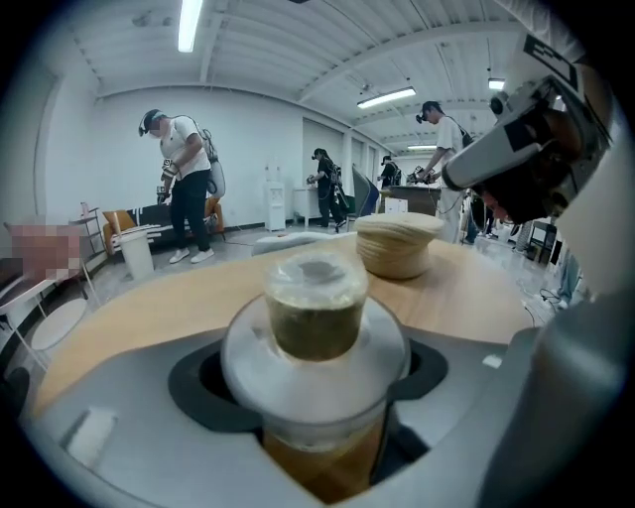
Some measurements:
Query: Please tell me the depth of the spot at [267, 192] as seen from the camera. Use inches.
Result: around 93.4 inches
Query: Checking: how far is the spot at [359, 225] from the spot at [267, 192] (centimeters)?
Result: around 249.5 centimeters
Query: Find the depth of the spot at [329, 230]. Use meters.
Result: around 2.773 meters
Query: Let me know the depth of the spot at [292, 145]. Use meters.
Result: around 2.842 meters
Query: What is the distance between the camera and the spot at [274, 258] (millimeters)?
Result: around 334 millimeters
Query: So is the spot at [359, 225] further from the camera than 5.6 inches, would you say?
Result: yes
